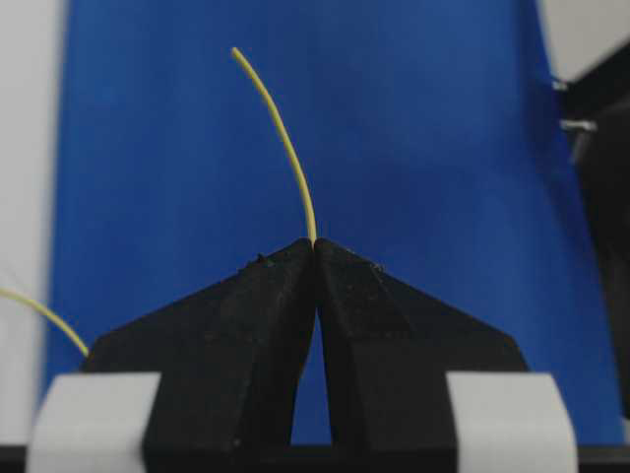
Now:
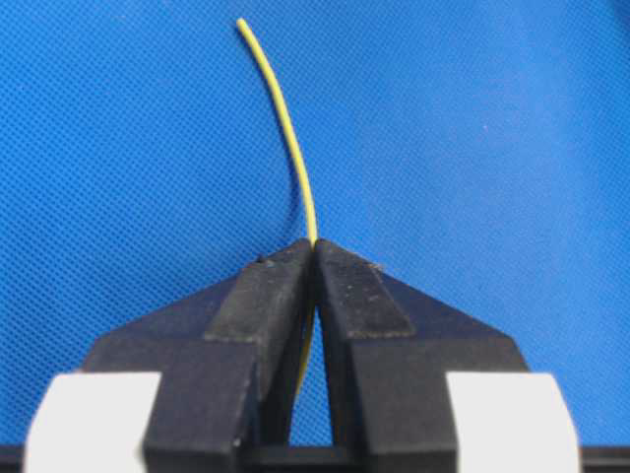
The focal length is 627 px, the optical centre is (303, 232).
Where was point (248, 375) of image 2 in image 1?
on the gripper
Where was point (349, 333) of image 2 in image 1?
on the gripper
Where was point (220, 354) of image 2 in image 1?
on the gripper
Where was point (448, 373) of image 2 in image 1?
on the gripper
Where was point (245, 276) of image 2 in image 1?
on the gripper
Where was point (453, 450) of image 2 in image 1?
on the gripper
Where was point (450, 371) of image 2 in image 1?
on the gripper
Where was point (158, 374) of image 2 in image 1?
on the gripper
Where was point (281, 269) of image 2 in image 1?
on the gripper
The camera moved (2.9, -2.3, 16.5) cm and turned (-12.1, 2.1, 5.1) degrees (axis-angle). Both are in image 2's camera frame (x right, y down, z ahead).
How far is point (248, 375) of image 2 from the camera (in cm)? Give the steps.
In image 1: it moves with the camera, so can't triangulate
Depth by eye ≈ 7.0 cm
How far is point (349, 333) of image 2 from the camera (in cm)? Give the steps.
In image 1: it moves with the camera, so can't triangulate
Depth by eye ≈ 8.3 cm
